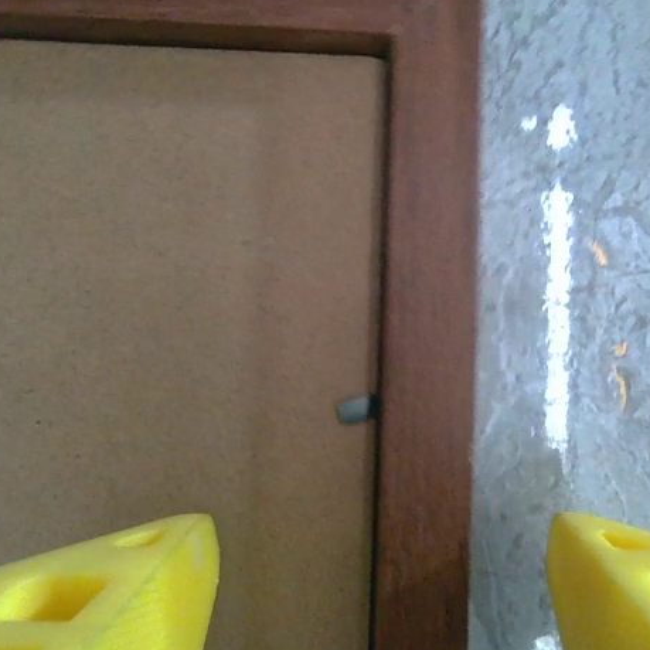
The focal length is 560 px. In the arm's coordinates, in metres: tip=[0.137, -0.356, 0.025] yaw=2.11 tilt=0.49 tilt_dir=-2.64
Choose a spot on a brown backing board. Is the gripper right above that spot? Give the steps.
Brown backing board: pixel (140, 279)
Going straight down, the gripper lands at: (380, 530)
Error right in the picture ≈ -0.044 m
Error up in the picture ≈ 0.045 m
Picture right, in the arm's axes = (cos(yaw), sin(yaw)) = (cos(2.11), sin(2.11)) = (-0.513, 0.858)
Picture up, in the arm's axes = (-sin(yaw), cos(yaw)) = (-0.858, -0.513)
Move = error right × picture right + error up × picture up = -0.044 × (-0.513, 0.858) + 0.045 × (-0.858, -0.513) = (-0.016, -0.061) m
Target = tip + move = (0.137, -0.356) + (-0.016, -0.061) = (0.121, -0.417) m
Distance to move = √((-0.016)² + (-0.061)²) = 0.063 m
Lined up (within 0.02 m)? 0.063 ≥ 0.02, so no
